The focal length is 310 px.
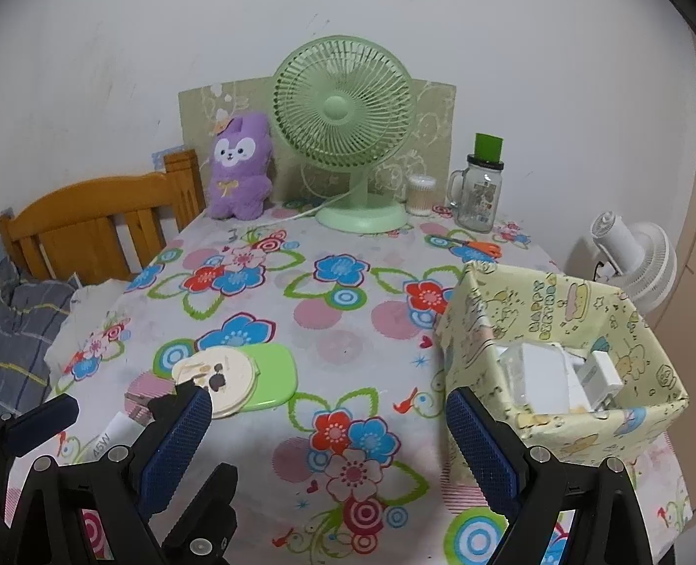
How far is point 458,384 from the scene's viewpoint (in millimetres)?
196

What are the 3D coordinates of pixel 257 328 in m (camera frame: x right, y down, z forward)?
(-0.095, 0.048, 0.310)

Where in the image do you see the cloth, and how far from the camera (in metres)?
(350, 313), 0.335 metres

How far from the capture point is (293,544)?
0.451 feet

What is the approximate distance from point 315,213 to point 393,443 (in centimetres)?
46.8

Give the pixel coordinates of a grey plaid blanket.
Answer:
[4,333]

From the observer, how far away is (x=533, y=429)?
113 millimetres

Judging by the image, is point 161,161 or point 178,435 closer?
point 178,435

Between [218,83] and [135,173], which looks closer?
[218,83]

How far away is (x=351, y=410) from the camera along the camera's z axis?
232 mm

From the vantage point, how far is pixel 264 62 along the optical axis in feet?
1.607

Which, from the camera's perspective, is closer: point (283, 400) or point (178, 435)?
point (178, 435)

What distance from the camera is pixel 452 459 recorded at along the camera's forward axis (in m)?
0.178

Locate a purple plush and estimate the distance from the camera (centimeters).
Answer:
(239, 165), 52.0 centimeters

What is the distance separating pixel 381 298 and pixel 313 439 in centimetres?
19.4

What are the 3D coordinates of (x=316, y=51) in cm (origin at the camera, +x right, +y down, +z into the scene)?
(-3.7, -32.5, 33.4)

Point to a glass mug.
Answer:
[479, 199]

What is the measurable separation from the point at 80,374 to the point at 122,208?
1.796ft

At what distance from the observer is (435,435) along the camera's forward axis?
0.212m

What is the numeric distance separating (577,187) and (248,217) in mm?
821

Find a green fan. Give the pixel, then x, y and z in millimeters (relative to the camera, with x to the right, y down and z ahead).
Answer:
(345, 115), at (0, -228, 372)

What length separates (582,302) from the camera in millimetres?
234

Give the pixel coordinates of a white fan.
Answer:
[637,259]
